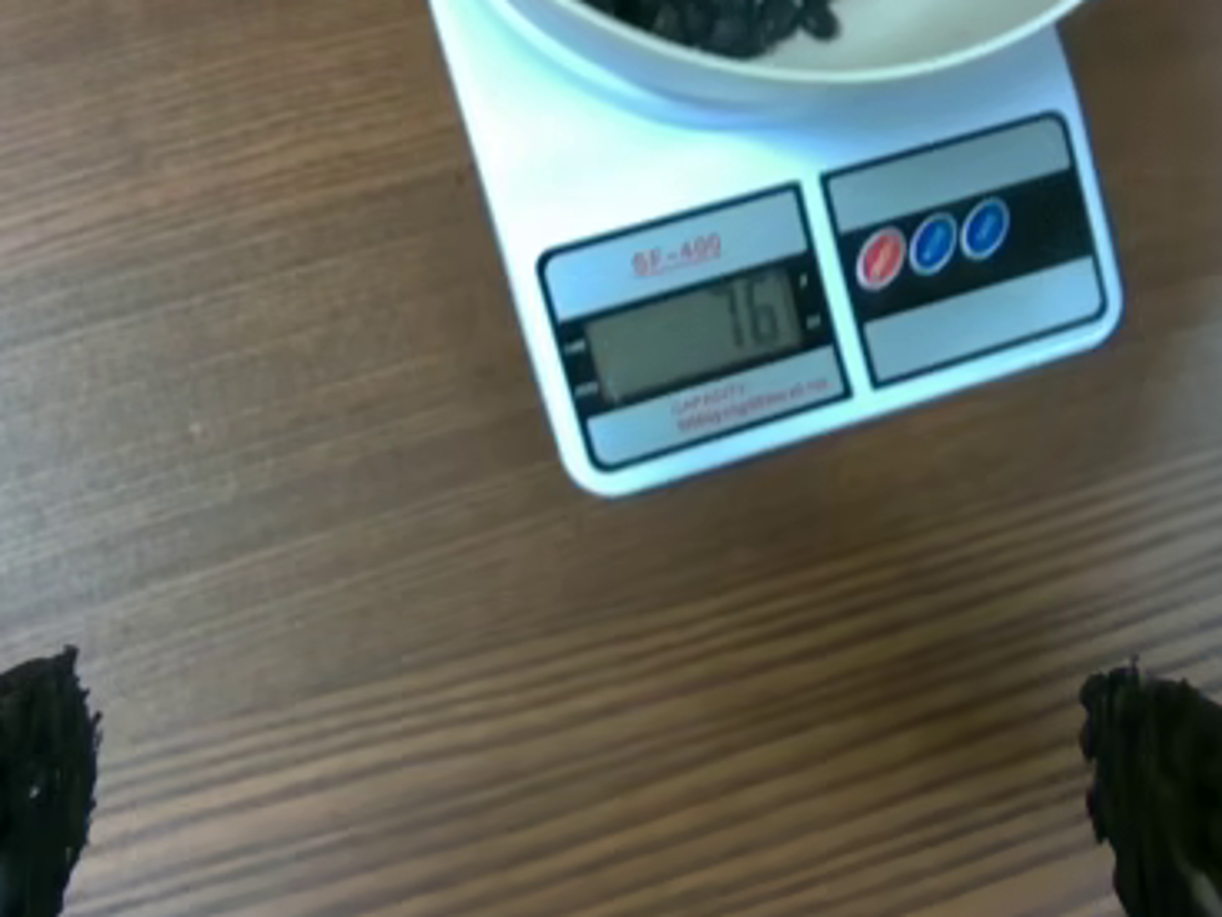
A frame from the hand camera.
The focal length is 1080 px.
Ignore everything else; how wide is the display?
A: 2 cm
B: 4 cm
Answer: A
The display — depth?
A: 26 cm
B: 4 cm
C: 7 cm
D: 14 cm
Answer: A
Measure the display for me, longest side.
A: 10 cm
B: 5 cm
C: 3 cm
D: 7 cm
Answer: B
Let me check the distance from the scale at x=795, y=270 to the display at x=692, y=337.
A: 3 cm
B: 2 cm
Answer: A
